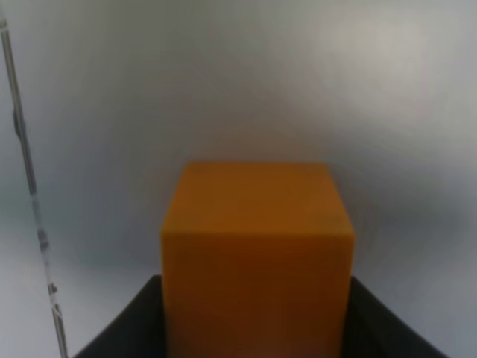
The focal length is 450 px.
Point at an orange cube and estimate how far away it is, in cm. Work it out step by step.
Position in the image: (258, 236)
Endpoints: (162, 259), (351, 259)
Apparent size = 351 - 162 = 189 px
True size ≈ 4.0 cm
Distance from the camera = focal length * true size / apparent size = 450 * 4.0 / 189 = 9.5 cm
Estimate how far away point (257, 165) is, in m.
0.13
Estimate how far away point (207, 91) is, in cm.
11.9
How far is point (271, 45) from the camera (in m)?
0.11
